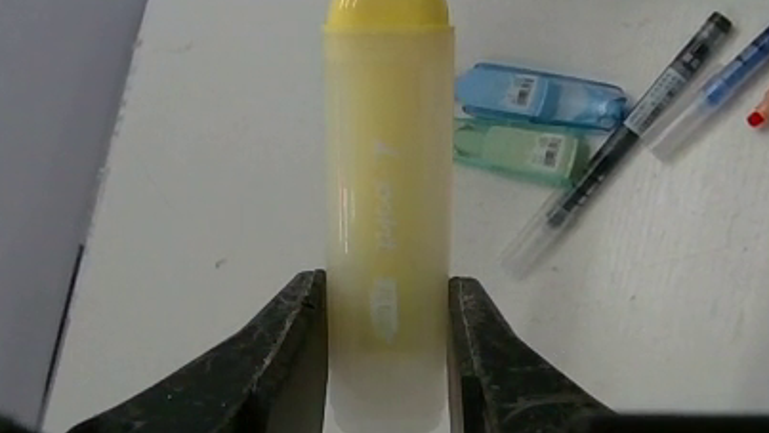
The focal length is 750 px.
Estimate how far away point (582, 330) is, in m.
0.323
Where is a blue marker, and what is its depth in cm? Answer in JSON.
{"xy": [544, 94], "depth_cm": 34.1}
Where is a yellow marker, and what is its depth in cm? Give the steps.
Pixel: (388, 128)
Endpoints: (325, 154), (453, 154)
Size in the image = 453 - 325 = 128 px
Real size: about 2.3 cm
Distance = focal length * real size / size in the image = 750 * 2.3 / 128 = 13.5 cm
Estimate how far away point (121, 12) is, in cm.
62.8
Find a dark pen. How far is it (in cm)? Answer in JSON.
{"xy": [623, 138], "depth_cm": 31.9}
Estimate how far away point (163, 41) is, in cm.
58.2
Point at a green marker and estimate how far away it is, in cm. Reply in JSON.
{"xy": [527, 147], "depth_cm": 34.1}
